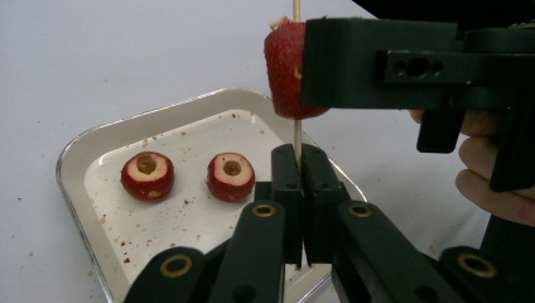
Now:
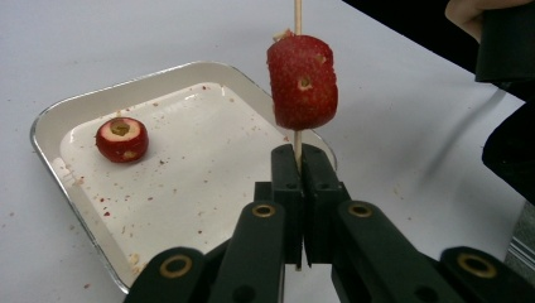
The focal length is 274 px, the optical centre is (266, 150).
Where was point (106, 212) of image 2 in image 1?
[126, 259]
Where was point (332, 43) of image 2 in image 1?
hidden
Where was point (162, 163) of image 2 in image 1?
[186, 203]
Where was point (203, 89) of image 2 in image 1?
[233, 117]
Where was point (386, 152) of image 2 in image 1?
[424, 199]
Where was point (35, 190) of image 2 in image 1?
[57, 226]
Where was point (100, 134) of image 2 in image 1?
[126, 171]
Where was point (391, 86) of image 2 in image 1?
hidden
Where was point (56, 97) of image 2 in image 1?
[84, 120]
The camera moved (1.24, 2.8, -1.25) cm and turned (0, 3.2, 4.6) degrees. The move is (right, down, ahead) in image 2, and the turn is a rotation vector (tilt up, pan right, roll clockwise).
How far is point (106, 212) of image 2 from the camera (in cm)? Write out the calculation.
Same point in image 1: (126, 259)
Lens distortion: small
Corrected for the turn = (126, 259) rotated by (0, -3.2, -4.6) degrees = (116, 274)
Parallax in y = 274 − 212 = 62 px
Pixels from centre = 274 − 150 = 124 px
Depth = (focal length × move down − pixels from centre × move ahead) ÷ parallax = (274 × 2.8 − 124 × (-1.25)) ÷ 62 = (767.2 − (-155)) ÷ 62 = 922.2 ÷ 62 = 14.9 cm
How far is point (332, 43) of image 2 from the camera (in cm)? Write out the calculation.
Same point in image 1: hidden, so can't triangulate
Estimated depth ≈ 35.7 cm
